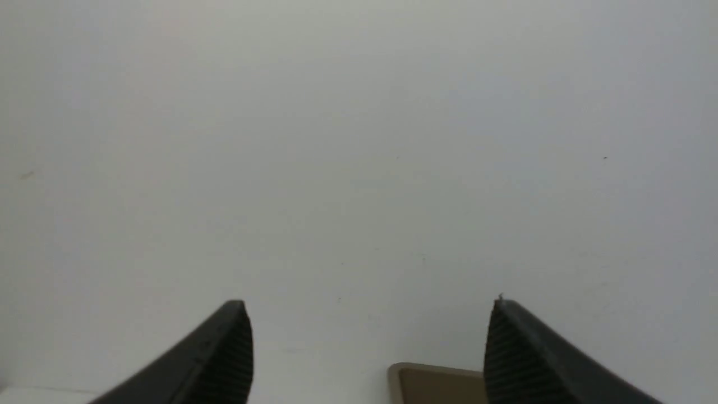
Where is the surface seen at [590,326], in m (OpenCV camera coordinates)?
(0.309, 0.159, 0.688)

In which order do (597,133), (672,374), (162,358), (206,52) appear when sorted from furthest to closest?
(672,374), (597,133), (206,52), (162,358)

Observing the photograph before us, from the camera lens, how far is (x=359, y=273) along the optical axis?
63.5cm

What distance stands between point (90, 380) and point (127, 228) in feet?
0.666

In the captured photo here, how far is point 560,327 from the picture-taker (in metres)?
0.683

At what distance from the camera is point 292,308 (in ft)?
2.088

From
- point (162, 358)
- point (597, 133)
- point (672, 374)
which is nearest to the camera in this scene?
point (162, 358)

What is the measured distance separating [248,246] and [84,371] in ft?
0.841

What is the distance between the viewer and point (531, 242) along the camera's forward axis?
25.51 inches

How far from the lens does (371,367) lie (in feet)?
2.195

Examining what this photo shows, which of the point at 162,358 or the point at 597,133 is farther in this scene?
the point at 597,133

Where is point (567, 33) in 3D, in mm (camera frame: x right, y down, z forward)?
(237, -201, 587)

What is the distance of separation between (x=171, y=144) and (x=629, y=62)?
1.776ft

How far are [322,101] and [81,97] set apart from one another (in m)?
0.258

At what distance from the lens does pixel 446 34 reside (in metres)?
0.571

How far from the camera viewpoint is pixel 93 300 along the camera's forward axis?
1.989ft

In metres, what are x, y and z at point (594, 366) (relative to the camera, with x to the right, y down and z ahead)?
(0.040, 0.027, 0.087)

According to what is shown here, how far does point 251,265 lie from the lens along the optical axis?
616 mm

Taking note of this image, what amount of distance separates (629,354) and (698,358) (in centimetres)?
10.9

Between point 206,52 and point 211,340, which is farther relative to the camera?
point 206,52

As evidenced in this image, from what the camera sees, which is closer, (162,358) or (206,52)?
(162,358)

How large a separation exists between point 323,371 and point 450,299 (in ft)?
0.626

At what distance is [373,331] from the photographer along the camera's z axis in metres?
0.657
